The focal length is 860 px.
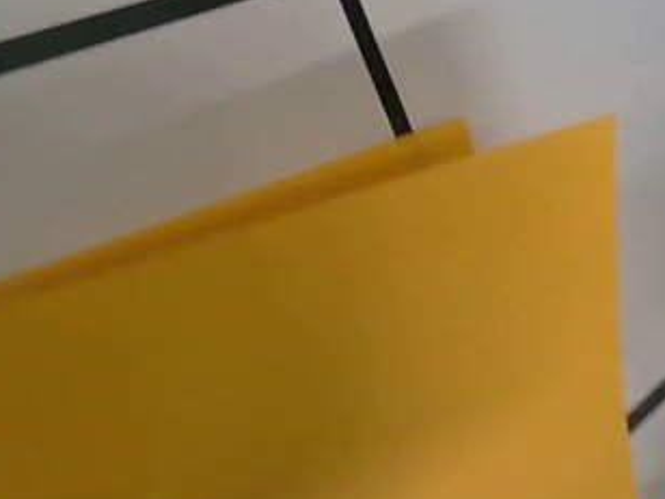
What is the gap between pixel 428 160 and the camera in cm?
14.2

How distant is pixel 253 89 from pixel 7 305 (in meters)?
0.05

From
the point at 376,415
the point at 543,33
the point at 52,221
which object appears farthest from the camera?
the point at 543,33

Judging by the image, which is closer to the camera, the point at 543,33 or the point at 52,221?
the point at 52,221

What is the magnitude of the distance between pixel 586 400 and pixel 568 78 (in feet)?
0.20

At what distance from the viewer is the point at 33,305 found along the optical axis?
0.11 m

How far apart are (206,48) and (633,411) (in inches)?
4.23

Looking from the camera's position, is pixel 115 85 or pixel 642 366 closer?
pixel 115 85

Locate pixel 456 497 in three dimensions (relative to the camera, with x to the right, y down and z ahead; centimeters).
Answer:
(2.0, 4.0, 13.7)

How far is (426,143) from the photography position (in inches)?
5.61

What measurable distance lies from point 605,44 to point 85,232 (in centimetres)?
11.3

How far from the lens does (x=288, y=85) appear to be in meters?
0.13

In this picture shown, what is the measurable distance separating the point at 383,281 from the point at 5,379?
5.5 centimetres

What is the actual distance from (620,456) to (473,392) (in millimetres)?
41

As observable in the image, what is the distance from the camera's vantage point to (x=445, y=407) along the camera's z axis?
0.14 m

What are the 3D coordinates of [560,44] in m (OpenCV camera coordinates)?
(0.044, -0.040, 0.164)

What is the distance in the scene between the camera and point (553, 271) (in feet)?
0.49

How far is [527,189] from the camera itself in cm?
14.5

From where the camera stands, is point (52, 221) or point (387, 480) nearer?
point (52, 221)

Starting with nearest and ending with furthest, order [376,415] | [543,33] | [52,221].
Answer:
[52,221] → [376,415] → [543,33]

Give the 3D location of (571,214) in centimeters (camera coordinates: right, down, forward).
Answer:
(4.3, -0.6, 15.1)

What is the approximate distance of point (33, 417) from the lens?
10.5 cm

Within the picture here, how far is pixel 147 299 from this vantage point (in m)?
0.11
